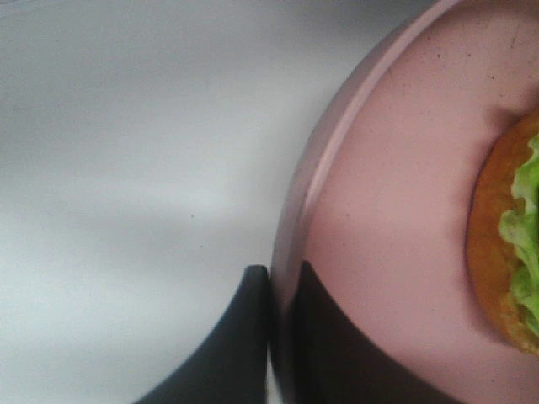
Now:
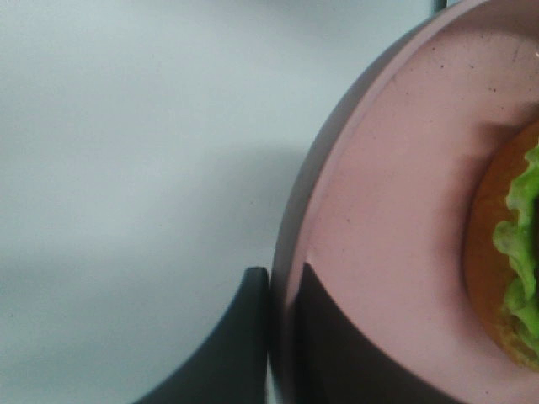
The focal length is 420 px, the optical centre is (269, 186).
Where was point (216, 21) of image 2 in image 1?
out of view
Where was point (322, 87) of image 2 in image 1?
[152, 330]
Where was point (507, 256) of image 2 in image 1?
moved
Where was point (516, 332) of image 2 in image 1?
moved
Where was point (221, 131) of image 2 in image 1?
out of view
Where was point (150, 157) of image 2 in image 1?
out of view
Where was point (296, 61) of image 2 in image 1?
[97, 295]
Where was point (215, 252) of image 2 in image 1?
out of view
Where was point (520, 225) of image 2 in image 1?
moved
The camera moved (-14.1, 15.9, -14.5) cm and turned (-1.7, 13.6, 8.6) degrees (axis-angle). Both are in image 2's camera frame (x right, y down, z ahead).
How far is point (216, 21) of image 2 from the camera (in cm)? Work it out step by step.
Match in image 1: out of view, so can't triangulate
Depth by eye ≈ 28.8 cm
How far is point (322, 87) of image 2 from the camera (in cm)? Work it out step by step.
Match in image 1: (152, 330)
Lens distortion: small
Without the rotation = (152, 330) rotated by (1.7, -13.6, -8.6) degrees = (62, 354)
Parallax in y = 354 - 87 = 267 px
Pixels from centre = 354 - 186 = 168 px
Depth = (focal length · move down - pixels from centre · move ahead) / parallax = (420 · 15.9 - 168 · (-14.5)) / 267 = (6678 - (-2436)) / 267 = 9114 / 267 = 34.1 cm
